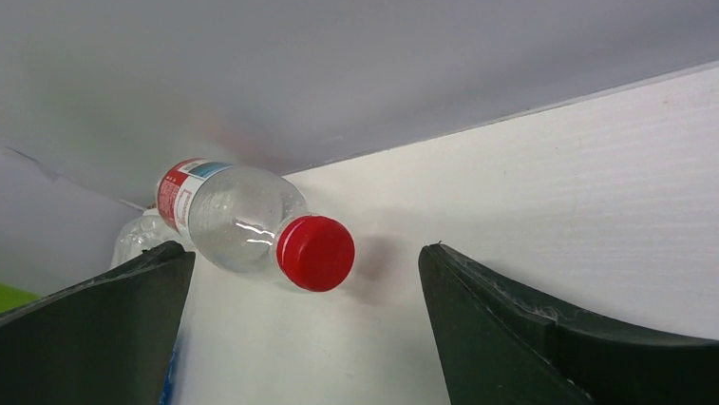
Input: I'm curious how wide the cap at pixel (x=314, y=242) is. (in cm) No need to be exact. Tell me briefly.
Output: To grasp the cap at pixel (x=314, y=242), the gripper must open about 3 centimetres.
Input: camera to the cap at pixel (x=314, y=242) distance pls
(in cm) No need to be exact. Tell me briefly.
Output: The distance from the camera to the cap at pixel (x=314, y=242) is 17 centimetres.
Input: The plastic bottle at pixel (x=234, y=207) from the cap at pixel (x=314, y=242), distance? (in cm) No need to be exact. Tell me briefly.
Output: Straight-line distance, the plastic bottle at pixel (x=234, y=207) to the cap at pixel (x=314, y=242): 7 centimetres.
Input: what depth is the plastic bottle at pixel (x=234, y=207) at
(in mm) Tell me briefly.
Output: In this image, the depth of the plastic bottle at pixel (x=234, y=207) is roughly 222 millimetres.
